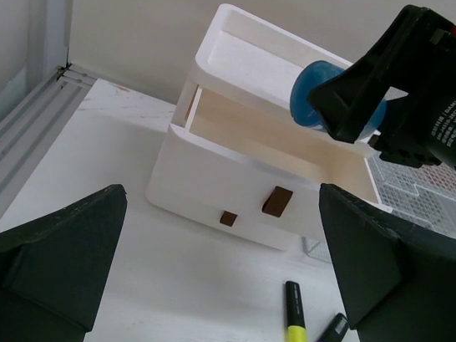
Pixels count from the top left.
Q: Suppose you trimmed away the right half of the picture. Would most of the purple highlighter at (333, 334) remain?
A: no
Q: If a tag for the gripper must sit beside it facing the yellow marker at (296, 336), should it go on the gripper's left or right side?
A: right
